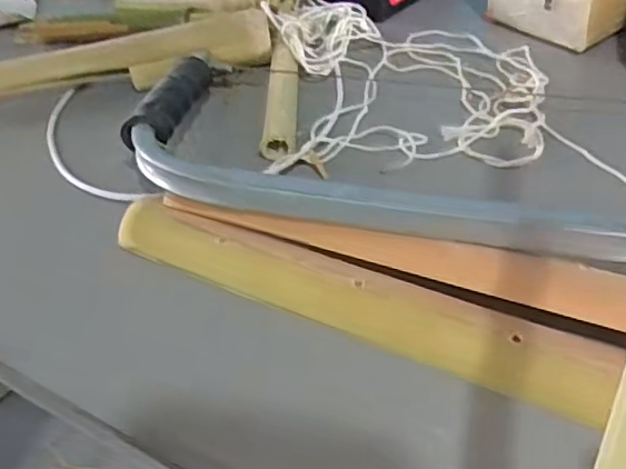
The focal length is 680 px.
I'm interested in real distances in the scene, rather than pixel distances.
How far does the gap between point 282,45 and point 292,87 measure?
42 millimetres

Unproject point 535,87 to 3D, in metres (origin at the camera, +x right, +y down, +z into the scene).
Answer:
(0.139, -0.092, 0.421)

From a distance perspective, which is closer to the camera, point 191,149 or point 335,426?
point 335,426

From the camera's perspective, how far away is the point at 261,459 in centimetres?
26.8

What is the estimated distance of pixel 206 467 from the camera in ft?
0.871

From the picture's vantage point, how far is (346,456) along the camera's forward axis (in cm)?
26.4

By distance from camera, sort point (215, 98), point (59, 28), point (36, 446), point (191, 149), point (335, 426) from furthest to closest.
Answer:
point (36, 446) → point (59, 28) → point (215, 98) → point (191, 149) → point (335, 426)

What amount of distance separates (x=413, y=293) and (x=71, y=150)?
26.0 centimetres

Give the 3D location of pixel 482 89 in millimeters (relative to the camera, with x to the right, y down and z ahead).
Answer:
(110, -94, 439)

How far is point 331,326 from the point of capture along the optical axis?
30.5 centimetres

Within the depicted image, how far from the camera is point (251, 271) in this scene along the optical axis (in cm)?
32.7

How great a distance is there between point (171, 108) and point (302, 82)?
107 millimetres

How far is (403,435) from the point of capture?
0.877ft

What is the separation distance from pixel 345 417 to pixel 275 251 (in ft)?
0.295

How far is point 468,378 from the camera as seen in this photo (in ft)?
0.904

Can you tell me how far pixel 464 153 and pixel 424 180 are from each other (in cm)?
3.2

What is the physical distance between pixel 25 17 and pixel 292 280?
0.398m

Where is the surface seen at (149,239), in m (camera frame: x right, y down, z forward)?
(-0.082, 0.003, 0.352)

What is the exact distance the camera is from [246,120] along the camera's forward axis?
47.1 centimetres

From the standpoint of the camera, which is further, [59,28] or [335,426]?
[59,28]

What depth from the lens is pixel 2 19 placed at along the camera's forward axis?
576 millimetres

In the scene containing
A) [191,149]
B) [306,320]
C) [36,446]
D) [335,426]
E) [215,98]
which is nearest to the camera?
[335,426]

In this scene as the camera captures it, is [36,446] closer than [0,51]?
No
